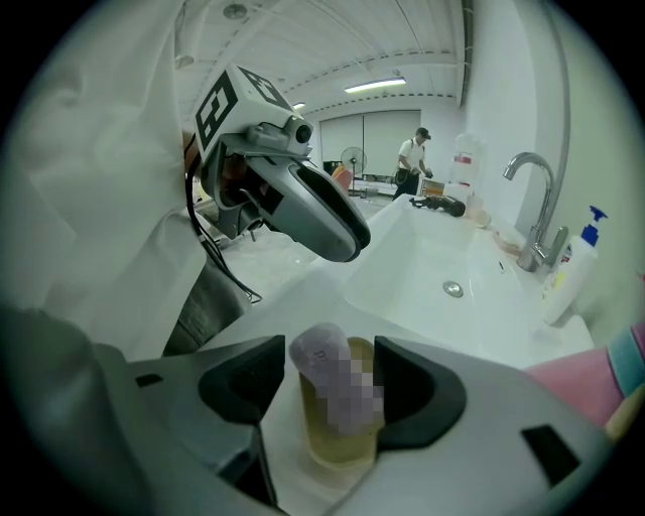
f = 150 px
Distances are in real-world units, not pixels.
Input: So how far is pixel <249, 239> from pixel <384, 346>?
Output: 2497 millimetres.
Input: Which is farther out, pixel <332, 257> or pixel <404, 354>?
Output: Pixel <332, 257>.
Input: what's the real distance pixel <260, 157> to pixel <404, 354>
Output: 158 millimetres.
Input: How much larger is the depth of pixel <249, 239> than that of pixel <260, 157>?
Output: 2136 millimetres.
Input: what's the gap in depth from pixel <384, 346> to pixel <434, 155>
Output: 2692 millimetres.
